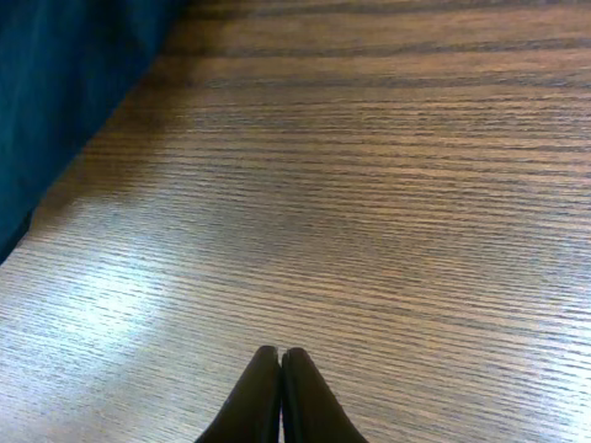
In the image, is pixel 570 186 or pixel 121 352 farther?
pixel 121 352

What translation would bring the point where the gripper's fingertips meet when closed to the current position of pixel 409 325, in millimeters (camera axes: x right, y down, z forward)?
(41, -1, 36)

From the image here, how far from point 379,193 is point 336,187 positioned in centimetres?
1.4

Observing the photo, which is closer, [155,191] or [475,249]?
[475,249]

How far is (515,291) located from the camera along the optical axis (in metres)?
0.12

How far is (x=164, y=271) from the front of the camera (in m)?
0.16

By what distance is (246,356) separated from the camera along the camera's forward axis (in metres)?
0.15

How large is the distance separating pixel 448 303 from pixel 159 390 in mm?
129

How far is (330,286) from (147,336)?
0.287ft

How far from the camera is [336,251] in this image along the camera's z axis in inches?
5.29

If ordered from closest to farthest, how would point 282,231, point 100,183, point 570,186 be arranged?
point 570,186 < point 282,231 < point 100,183

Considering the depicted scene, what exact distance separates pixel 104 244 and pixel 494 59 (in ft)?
0.52

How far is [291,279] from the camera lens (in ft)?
0.47

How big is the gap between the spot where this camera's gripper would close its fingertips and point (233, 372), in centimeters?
7.2

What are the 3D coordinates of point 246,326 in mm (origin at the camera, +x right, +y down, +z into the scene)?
(-19, 40, 152)

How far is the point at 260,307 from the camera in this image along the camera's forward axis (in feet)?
0.49

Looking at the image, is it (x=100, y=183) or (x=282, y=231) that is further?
(x=100, y=183)

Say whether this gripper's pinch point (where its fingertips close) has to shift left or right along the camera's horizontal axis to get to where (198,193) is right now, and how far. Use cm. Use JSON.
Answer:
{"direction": "left", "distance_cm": 3.2}

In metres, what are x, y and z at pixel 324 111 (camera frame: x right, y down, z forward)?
(0.009, -0.035, 0.125)

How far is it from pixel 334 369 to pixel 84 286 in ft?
0.38

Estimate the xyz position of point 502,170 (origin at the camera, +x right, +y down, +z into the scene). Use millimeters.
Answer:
(58, -14, 113)

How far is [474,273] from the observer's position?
0.12 meters

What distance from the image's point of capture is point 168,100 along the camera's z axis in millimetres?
143

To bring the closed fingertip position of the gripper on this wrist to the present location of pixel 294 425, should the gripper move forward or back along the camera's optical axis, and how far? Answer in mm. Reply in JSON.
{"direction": "back", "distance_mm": 34}

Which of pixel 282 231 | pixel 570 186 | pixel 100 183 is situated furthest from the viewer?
pixel 100 183

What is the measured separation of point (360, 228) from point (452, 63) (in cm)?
5.4

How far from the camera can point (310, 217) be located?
13.5 cm
